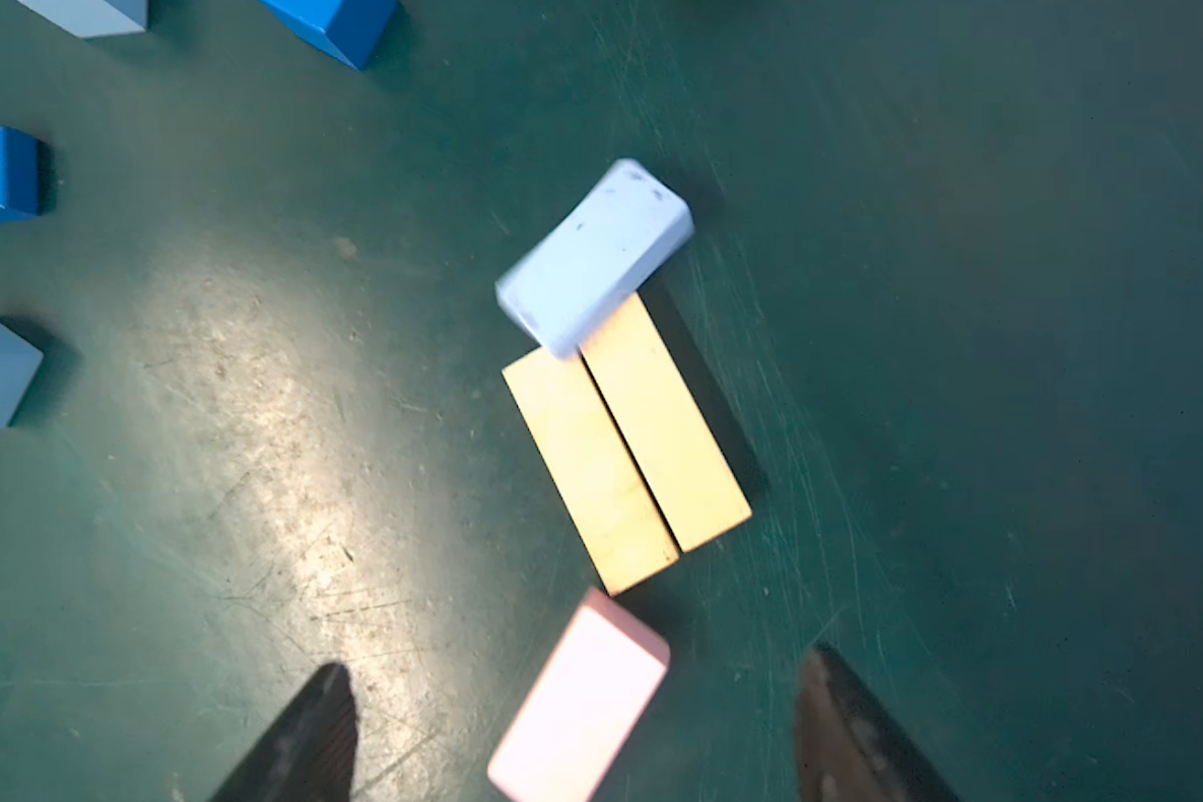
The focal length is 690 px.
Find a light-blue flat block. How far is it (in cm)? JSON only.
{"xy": [596, 258], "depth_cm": 21.4}
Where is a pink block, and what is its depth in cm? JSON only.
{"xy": [578, 716], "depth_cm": 20.0}
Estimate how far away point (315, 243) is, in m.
0.252
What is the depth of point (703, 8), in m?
0.240
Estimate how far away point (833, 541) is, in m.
0.219
